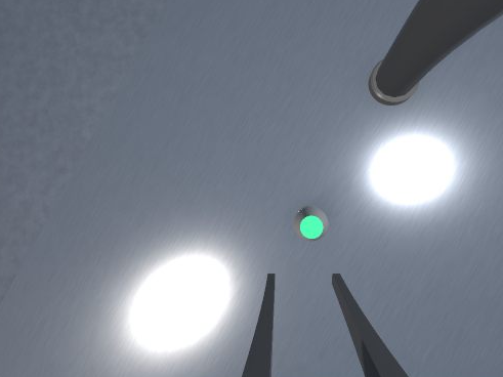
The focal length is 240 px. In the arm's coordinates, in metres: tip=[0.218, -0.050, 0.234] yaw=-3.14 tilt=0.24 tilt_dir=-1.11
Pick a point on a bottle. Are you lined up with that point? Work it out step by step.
Bottle: at (310, 223)
Spot straight below the gripper: (305, 235)
Gap right in the picture: about 0.007 m
Gap up in the picture: about 0.020 m
Picture right, in the arm's axes = (cos(yaw), sin(yaw)) = (cos(-3.14), sin(-3.14)) = (-1.000, -0.002)
Picture up, in the arm's axes = (-sin(yaw), cos(yaw)) = (0.002, -1.000)
Move = gap right * picture right + gap up * picture up = 0.007 * (-1.000, -0.002) + 0.020 * (0.002, -1.000) = (-0.007, -0.020) m
Target = tip + move = (0.218, -0.050) + (-0.007, -0.020) = (0.211, -0.070) m
Distance to move = sqrt((-0.007)^2 + (-0.020)^2) = 0.021 m
Lined up (within 0.02 m)? 0.021 >= 0.02, so no
